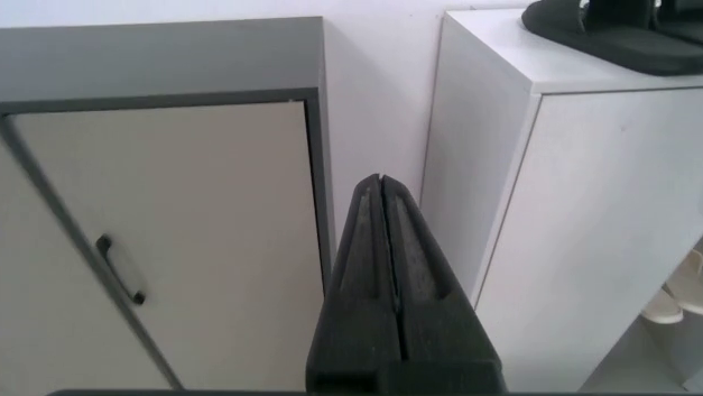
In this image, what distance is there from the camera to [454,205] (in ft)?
1.74

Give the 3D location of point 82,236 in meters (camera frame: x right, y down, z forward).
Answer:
(-0.288, 0.041, 0.389)

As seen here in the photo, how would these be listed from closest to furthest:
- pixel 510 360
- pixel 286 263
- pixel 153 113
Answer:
pixel 153 113
pixel 286 263
pixel 510 360

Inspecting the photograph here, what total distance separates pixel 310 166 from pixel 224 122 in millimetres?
88

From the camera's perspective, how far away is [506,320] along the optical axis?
0.54 metres

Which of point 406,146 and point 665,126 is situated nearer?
point 665,126

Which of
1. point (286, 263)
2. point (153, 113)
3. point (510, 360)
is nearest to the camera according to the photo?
point (153, 113)

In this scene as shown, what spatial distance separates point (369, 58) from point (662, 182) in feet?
1.34

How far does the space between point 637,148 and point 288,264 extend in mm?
390

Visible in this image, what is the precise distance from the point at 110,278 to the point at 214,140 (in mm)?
236

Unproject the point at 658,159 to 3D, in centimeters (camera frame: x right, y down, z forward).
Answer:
(31.4, -3.9, 37.4)

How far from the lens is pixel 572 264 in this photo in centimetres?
46.7

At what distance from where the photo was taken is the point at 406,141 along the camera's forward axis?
66.6cm

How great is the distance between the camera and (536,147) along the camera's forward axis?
0.36 meters

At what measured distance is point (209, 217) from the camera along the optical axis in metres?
0.39

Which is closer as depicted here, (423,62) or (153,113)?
(153,113)

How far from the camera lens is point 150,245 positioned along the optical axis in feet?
1.33

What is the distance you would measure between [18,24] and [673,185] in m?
0.88

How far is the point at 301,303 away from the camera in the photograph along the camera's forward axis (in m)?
0.49

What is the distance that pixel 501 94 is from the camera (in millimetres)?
381

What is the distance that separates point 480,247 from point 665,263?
0.26 meters

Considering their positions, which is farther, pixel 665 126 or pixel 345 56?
pixel 345 56

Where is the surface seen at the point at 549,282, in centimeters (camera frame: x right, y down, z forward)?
(26.5, 11.3, 48.7)
